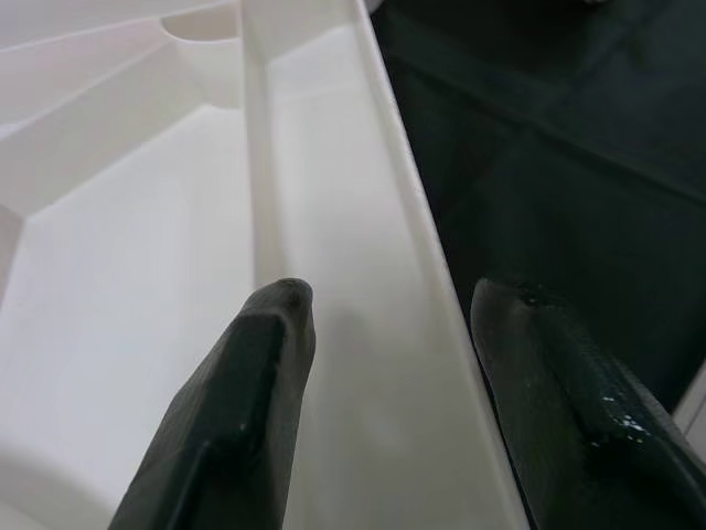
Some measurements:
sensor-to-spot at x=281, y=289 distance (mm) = 89
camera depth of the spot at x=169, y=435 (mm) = 61
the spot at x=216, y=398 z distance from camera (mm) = 62
